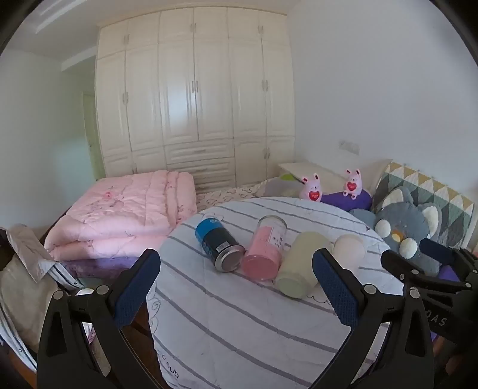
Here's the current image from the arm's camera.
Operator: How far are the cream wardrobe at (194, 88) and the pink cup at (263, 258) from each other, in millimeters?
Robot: 1977 mm.
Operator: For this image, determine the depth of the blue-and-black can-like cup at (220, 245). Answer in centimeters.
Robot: 31.8 cm.
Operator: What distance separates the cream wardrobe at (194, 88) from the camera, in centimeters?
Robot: 171.8 cm.
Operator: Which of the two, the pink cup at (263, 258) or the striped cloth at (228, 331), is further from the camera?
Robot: The pink cup.
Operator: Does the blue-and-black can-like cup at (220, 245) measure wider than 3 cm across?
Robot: Yes.
